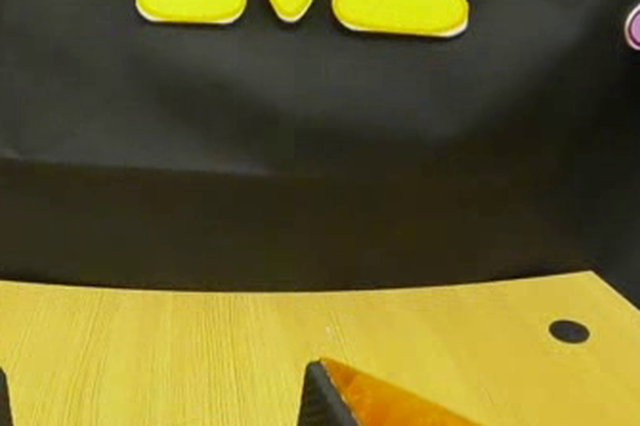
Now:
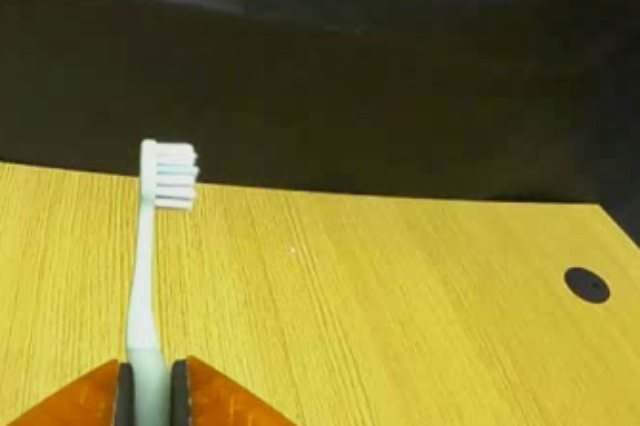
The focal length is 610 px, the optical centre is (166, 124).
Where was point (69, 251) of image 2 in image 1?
[170, 346]
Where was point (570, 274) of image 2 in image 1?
[554, 325]
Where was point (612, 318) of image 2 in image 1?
[591, 353]
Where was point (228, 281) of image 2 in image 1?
[284, 359]
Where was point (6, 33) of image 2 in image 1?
[117, 199]
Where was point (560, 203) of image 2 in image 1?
[552, 274]
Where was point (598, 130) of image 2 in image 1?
[564, 215]
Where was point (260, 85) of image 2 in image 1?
[294, 219]
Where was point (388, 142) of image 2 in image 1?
[394, 249]
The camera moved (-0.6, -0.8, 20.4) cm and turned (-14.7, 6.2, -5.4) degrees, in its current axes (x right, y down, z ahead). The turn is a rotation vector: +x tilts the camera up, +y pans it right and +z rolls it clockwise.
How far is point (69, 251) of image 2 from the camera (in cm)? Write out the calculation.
Match in image 1: (170, 346)
Lens distortion: too large to triangulate
Depth by eye ≈ 38.7 cm
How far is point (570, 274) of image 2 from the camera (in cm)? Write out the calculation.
Match in image 1: (554, 325)
Lens distortion: too large to triangulate
Depth by eye ≈ 42.6 cm
